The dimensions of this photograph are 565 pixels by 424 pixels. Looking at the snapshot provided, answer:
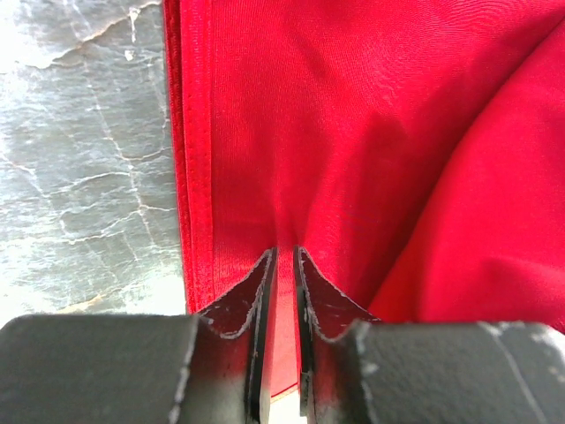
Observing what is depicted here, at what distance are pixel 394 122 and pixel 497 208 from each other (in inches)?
3.52

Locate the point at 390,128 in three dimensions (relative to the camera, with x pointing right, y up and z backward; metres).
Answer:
(0.045, 0.037, -0.150)

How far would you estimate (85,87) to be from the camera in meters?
0.088

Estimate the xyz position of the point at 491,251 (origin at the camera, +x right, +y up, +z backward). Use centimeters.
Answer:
(11.3, -2.1, -19.0)

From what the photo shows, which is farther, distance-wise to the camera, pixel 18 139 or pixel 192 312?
pixel 192 312

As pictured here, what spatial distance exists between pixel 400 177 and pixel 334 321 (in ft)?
0.369

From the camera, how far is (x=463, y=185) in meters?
0.187

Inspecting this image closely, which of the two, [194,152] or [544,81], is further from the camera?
[544,81]

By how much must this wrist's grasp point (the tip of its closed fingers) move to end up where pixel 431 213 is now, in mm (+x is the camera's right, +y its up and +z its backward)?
(80, 19, -38)

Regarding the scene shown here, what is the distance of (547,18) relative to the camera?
164 mm

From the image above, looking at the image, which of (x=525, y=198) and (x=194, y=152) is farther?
(x=525, y=198)

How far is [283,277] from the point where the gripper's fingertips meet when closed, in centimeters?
1.7

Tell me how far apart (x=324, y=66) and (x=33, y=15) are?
0.082 metres

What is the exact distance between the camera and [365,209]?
16.8cm

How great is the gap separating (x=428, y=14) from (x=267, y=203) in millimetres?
96

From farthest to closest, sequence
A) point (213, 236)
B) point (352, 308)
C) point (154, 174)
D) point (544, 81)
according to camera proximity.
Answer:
1. point (544, 81)
2. point (213, 236)
3. point (154, 174)
4. point (352, 308)

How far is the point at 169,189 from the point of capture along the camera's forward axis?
0.113 m

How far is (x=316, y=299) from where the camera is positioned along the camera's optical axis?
0.089 meters

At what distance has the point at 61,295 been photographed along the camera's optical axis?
4.38 inches

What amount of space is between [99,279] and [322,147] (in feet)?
0.306

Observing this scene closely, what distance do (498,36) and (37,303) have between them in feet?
0.695

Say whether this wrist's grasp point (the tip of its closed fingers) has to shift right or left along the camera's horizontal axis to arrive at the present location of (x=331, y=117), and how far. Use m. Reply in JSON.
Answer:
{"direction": "right", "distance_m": 0.018}

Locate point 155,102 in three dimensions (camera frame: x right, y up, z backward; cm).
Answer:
(-3.7, 3.2, -9.8)

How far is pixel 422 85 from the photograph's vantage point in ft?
0.487

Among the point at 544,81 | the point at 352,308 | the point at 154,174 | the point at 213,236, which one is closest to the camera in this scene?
the point at 352,308

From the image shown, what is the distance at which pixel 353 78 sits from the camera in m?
0.128

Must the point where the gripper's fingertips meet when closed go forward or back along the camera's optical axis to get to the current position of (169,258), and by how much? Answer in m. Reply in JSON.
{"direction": "back", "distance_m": 0.023}
